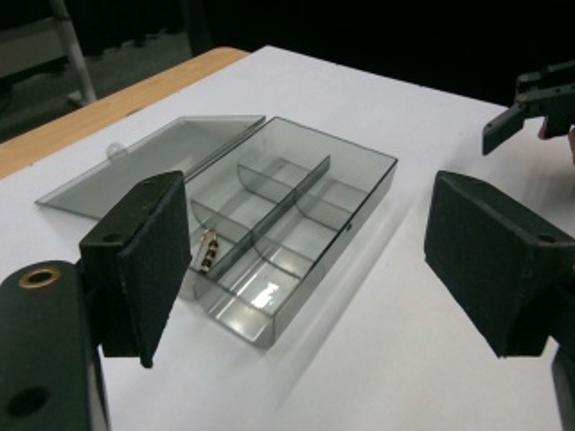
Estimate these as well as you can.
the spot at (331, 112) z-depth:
0.472m
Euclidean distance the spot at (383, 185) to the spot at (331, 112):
0.185m
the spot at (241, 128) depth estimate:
0.377m
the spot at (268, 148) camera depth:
0.379m
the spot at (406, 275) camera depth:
0.293m
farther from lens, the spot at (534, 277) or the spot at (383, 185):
the spot at (383, 185)
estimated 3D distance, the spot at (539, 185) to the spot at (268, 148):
0.262m
